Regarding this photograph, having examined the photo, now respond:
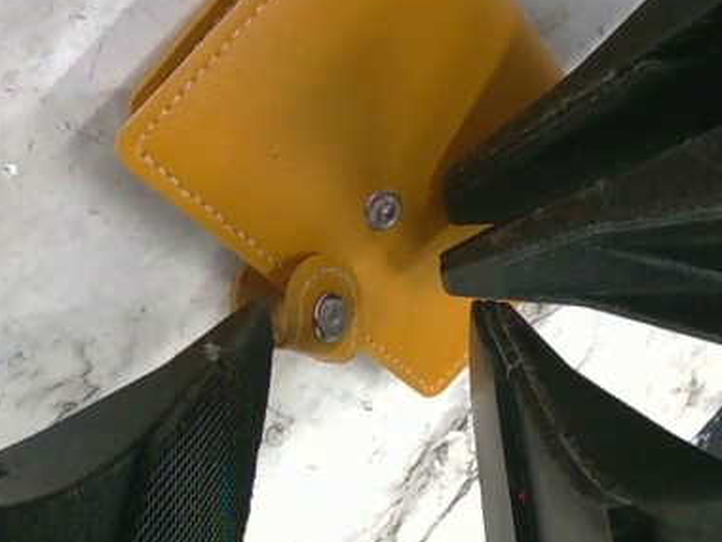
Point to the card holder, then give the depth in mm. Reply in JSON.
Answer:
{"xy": [320, 92], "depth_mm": 151}

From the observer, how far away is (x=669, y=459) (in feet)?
0.252

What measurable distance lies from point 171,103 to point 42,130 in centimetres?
2.8

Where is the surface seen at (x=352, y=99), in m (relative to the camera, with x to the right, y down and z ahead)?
(-0.001, -0.033, 0.156)

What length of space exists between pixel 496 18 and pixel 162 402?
0.111 metres

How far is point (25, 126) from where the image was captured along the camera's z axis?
0.147m

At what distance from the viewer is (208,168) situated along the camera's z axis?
0.476ft

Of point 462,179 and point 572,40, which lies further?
point 572,40

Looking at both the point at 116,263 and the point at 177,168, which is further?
the point at 116,263

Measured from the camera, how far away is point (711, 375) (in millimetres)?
294

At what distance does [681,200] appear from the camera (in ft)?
0.390

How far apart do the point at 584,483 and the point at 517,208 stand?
0.343ft

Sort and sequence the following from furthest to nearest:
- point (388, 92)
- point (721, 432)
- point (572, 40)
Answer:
point (721, 432), point (572, 40), point (388, 92)

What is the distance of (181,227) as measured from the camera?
16.9 cm

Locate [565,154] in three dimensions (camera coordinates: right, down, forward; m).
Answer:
(0.039, -0.022, 0.154)

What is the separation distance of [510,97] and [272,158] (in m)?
0.059

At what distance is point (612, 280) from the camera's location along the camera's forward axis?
0.507 feet

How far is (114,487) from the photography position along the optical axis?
74 millimetres
